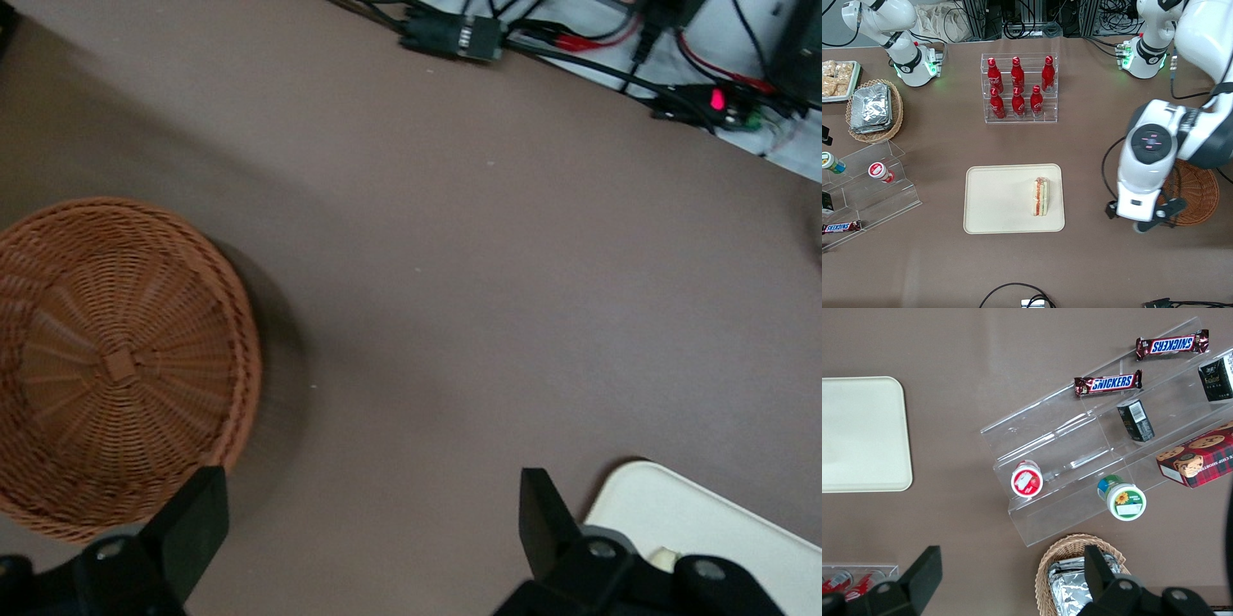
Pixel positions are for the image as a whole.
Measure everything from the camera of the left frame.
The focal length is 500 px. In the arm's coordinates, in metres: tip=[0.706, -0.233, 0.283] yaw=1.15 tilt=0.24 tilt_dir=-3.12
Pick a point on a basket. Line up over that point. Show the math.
Basket: at (122, 366)
Where the gripper would land: (433, 391)
Error right in the picture ~ -0.282 m
Error up in the picture ~ 0.024 m
Picture right, in the arm's axes = (cos(yaw), sin(yaw)) = (cos(1.15), sin(1.15)) = (0.408, 0.913)
Picture up, in the arm's axes = (-sin(yaw), cos(yaw)) = (-0.913, 0.408)
Move = error right * picture right + error up * picture up = -0.282 * (0.408, 0.913) + 0.024 * (-0.913, 0.408) = (-0.137, -0.248) m
New position = tip + move = (0.706, -0.233) + (-0.137, -0.248) = (0.569, -0.481) m
Length of the move = sqrt((-0.137)**2 + (-0.248)**2) = 0.283 m
Lined up to begin with (within 0.02 m)? 0.283 >= 0.02, so no
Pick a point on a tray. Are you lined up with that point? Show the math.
Tray: at (700, 520)
Where the gripper would land: (433, 391)
Error right in the picture ~ 0.222 m
Error up in the picture ~ -0.108 m
Picture right, in the arm's axes = (cos(yaw), sin(yaw)) = (cos(1.15), sin(1.15)) = (0.408, 0.913)
Picture up, in the arm's axes = (-sin(yaw), cos(yaw)) = (-0.913, 0.408)
Move = error right * picture right + error up * picture up = 0.222 * (0.408, 0.913) + (-0.108) * (-0.913, 0.408) = (0.189, 0.159) m
New position = tip + move = (0.706, -0.233) + (0.189, 0.159) = (0.895, -0.074) m
Length of the move = sqrt(0.189**2 + 0.159**2) = 0.247 m
Lined up (within 0.02 m)? 0.247 >= 0.02, so no
